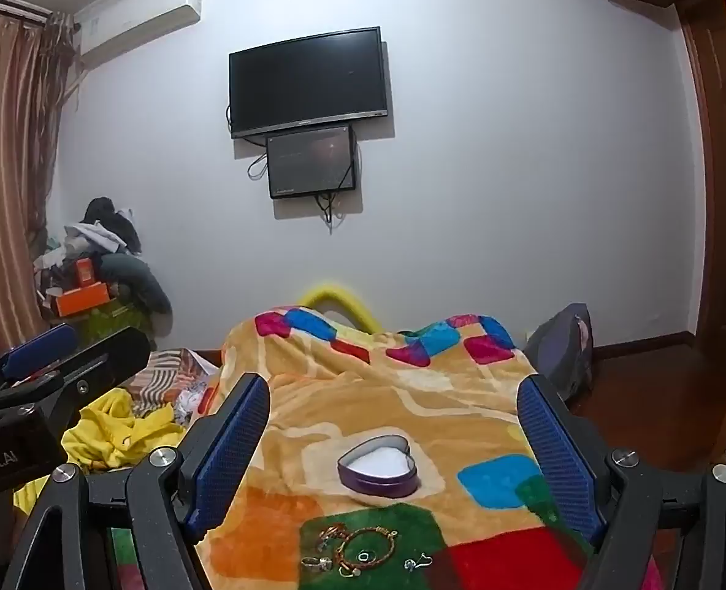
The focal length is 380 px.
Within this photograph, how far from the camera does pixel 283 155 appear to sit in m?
1.560

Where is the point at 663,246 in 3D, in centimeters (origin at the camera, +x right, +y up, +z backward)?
(160.4, 25.0, -154.9)

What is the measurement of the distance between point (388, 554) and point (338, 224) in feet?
4.940

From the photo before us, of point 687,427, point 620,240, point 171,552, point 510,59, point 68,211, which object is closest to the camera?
point 171,552

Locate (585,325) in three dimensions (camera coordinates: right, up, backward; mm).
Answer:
(961, -139, -1438)

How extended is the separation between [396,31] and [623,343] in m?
1.991

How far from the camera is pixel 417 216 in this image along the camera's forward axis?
65.08 inches

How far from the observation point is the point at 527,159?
5.025ft

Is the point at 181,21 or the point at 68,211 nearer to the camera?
the point at 181,21

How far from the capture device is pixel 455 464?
45.3cm

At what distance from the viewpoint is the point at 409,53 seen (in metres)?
1.460

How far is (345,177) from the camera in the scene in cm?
156.6

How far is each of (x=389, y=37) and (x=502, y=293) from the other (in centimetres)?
132.5

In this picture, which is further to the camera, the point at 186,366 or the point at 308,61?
the point at 308,61

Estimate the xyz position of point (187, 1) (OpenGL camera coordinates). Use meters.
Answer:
(-0.932, 1.468, -1.338)

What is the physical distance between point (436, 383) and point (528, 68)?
150.5cm

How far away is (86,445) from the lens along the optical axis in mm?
592

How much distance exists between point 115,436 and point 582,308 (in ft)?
5.637

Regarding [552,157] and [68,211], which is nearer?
[552,157]

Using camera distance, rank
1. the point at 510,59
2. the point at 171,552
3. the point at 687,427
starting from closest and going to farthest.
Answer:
1. the point at 171,552
2. the point at 687,427
3. the point at 510,59

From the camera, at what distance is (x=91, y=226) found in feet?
5.203

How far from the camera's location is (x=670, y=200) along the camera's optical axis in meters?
1.477

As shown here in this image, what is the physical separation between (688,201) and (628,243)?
0.511m
